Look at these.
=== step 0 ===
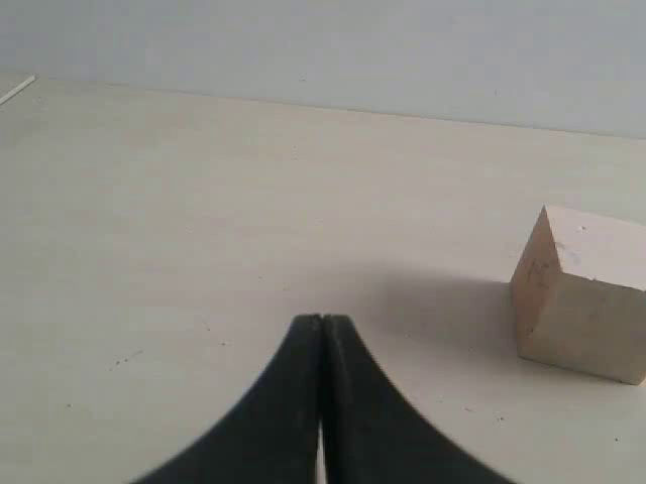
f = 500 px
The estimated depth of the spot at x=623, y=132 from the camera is 67.8 centimetres.
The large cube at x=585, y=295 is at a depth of 30.8 centimetres.
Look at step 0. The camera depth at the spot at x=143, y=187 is 47.9 centimetres.
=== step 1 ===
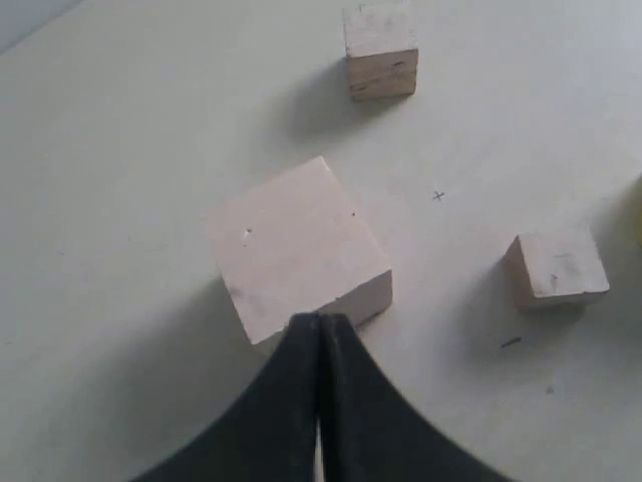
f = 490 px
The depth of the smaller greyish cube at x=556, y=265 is 28.1 centimetres.
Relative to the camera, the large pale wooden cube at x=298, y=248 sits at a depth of 26.1 centimetres.
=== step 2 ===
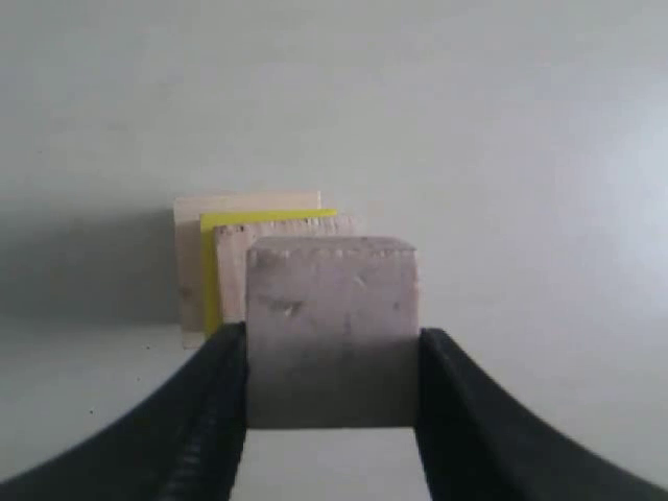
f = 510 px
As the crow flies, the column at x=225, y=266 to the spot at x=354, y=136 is 22.8 centimetres.
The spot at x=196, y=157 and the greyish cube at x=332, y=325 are 26.9 centimetres apart.
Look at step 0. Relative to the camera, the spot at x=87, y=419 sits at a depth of 28.1 centimetres.
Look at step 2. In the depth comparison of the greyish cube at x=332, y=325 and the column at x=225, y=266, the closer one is the greyish cube.
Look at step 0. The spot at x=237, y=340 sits 33.7 centimetres from the camera.
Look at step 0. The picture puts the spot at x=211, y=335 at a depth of 33.9 centimetres.
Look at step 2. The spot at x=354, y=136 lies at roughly 37.7 centimetres from the camera.
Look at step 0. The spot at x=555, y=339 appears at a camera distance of 33.4 centimetres.
